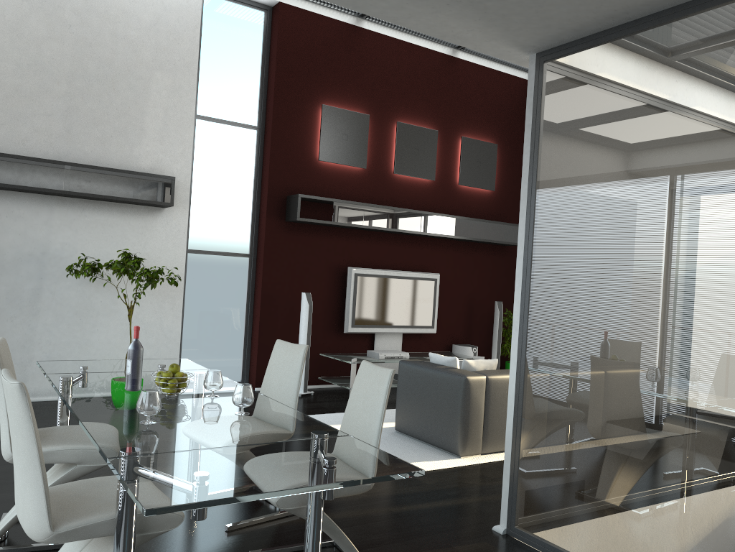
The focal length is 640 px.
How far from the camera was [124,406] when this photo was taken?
9.41 ft

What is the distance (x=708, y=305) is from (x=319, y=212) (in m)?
5.50

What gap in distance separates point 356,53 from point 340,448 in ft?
21.4

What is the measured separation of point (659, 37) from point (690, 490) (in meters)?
2.03

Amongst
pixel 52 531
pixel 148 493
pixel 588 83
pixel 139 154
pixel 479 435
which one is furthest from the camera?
pixel 139 154

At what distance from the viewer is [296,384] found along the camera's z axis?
3711mm

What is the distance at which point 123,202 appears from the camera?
638 centimetres

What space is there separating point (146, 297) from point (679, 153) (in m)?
5.37

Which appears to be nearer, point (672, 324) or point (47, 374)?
point (672, 324)

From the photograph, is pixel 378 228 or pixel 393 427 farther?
pixel 378 228

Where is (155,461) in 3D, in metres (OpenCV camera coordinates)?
(-0.70, 0.61, 2.09)

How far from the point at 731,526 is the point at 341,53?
6.69 meters

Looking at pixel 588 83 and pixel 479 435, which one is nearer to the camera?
pixel 588 83

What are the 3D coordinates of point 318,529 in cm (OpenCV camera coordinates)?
(-20, 103, 260)

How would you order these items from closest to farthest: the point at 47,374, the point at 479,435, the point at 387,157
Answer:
the point at 47,374 < the point at 479,435 < the point at 387,157

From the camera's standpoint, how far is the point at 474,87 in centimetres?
900

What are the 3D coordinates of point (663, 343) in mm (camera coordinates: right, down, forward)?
(1325, 300, 2849)

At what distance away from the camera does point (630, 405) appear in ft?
9.74

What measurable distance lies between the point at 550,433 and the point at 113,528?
2161mm

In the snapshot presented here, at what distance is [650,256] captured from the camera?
115 inches

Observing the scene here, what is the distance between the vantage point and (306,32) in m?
7.55

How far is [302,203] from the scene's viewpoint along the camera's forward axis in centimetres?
760

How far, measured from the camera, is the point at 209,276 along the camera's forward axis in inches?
285
